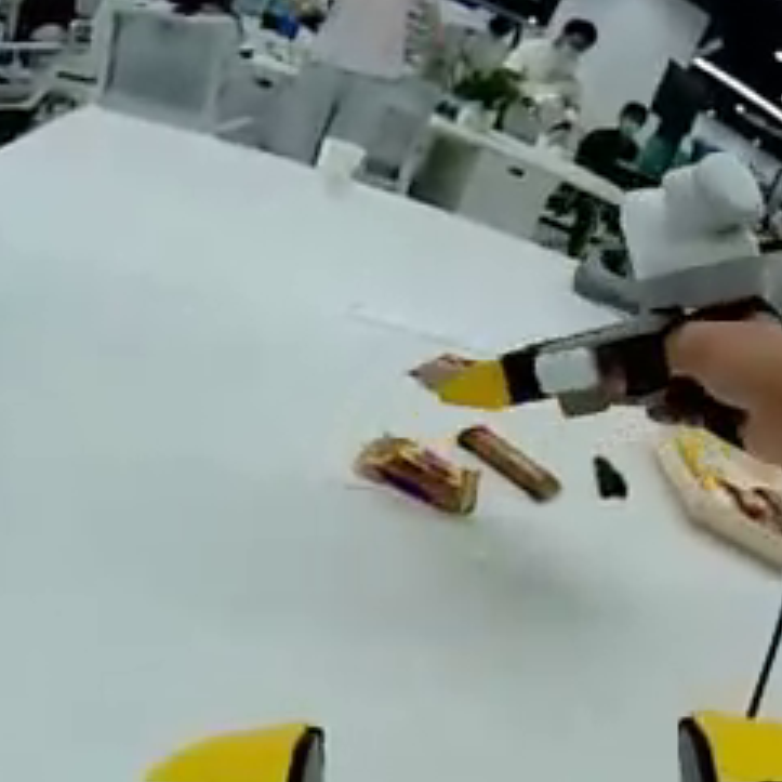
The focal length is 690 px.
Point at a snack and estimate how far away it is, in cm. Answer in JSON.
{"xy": [400, 465], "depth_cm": 45.2}
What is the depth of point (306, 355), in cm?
57.6
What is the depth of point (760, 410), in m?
0.35
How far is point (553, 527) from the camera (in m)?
0.50
